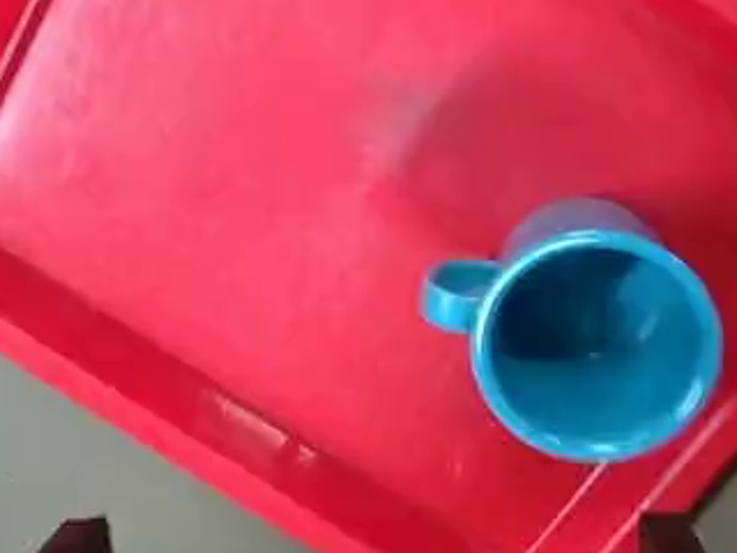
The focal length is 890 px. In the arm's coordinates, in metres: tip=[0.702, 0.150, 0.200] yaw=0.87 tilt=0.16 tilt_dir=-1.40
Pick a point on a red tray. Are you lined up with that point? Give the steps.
Red tray: at (272, 21)
Spot straight below the gripper: (463, 232)
Error right in the picture ≈ -0.070 m
Error up in the picture ≈ 0.080 m
Picture right, in the arm's axes = (cos(yaw), sin(yaw)) = (cos(0.87), sin(0.87)) = (0.645, 0.764)
Picture up, in the arm's axes = (-sin(yaw), cos(yaw)) = (-0.764, 0.645)
Move = error right * picture right + error up * picture up = -0.070 * (0.645, 0.764) + 0.080 * (-0.764, 0.645) = (-0.106, -0.002) m
New position = tip + move = (0.702, 0.150) + (-0.106, -0.002) = (0.596, 0.148) m
Distance to move = sqrt((-0.106)^2 + (-0.002)^2) = 0.106 m
Lined up (within 0.02 m)? 0.106 >= 0.02, so no
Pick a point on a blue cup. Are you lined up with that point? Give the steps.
Blue cup: at (590, 326)
Spot straight below the gripper: (463, 232)
Error right in the picture ≈ 0.049 m
Error up in the picture ≈ -0.035 m
Picture right, in the arm's axes = (cos(yaw), sin(yaw)) = (cos(0.87), sin(0.87)) = (0.645, 0.764)
Picture up, in the arm's axes = (-sin(yaw), cos(yaw)) = (-0.764, 0.645)
Move = error right * picture right + error up * picture up = 0.049 * (0.645, 0.764) + (-0.035) * (-0.764, 0.645) = (0.058, 0.015) m
New position = tip + move = (0.702, 0.150) + (0.058, 0.015) = (0.760, 0.165) m
Distance to move = sqrt(0.058^2 + 0.015^2) = 0.060 m
Lined up (within 0.02 m)? 0.060 >= 0.02, so no
